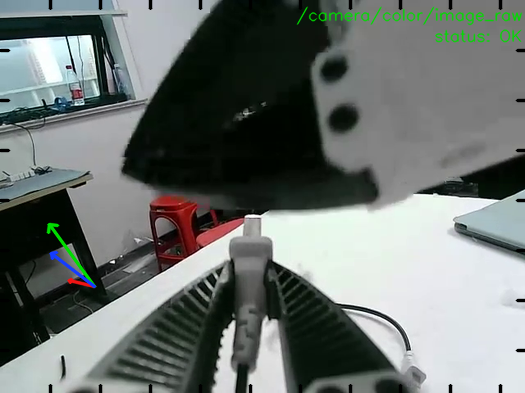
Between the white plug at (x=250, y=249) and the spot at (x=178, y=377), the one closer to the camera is the spot at (x=178, y=377).
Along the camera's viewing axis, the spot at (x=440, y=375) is 294 millimeters out.
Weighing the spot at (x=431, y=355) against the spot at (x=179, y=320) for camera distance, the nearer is the spot at (x=179, y=320).
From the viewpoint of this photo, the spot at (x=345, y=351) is 86 millimeters away.
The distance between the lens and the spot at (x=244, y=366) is 108 millimeters.
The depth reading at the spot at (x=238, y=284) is 121 millimeters.
